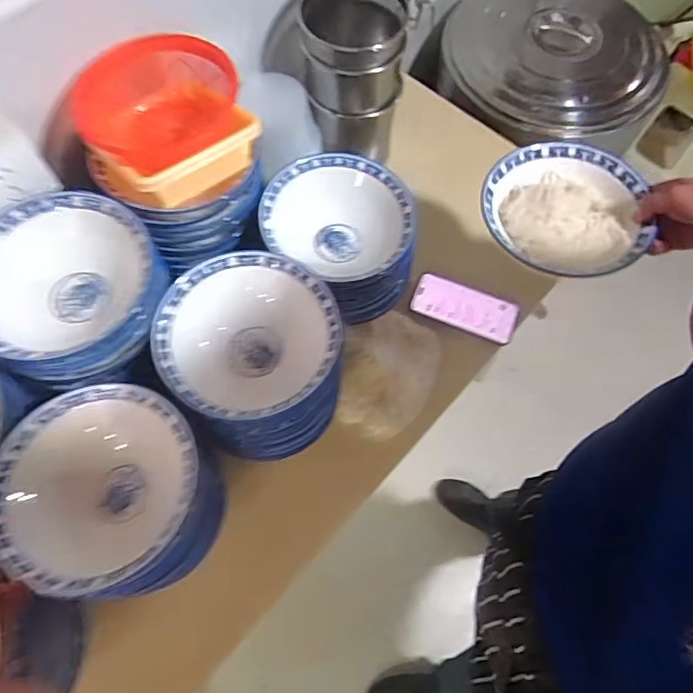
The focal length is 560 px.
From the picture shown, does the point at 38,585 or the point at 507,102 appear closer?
the point at 38,585

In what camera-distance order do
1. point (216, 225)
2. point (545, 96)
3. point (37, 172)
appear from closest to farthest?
point (37, 172), point (216, 225), point (545, 96)

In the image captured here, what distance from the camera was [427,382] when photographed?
80.5 centimetres

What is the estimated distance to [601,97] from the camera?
1088 millimetres

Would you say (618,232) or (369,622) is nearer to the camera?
(618,232)

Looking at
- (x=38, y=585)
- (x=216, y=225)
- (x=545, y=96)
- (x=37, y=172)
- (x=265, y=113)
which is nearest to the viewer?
(x=38, y=585)

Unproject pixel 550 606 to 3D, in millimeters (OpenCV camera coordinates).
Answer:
(172, 219, 475)

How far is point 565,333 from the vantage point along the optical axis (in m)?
1.38

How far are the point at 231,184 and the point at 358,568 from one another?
112.6 cm

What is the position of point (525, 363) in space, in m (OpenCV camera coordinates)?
(0.465, 0.045, 1.462)

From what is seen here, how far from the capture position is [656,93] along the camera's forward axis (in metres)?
1.08

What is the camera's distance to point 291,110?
884 millimetres

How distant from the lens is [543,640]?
0.47 meters

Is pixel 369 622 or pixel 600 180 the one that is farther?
pixel 369 622

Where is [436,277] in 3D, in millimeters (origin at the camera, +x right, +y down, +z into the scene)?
(147, -113, 924)

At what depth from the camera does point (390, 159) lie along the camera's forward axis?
3.434ft

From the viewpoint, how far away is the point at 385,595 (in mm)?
1452

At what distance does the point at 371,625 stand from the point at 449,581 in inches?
8.99

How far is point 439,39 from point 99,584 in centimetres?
124.1

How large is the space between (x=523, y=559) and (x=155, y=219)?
54.2 centimetres

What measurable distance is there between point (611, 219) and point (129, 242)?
574mm

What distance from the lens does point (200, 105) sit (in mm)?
682

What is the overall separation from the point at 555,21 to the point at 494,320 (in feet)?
2.32
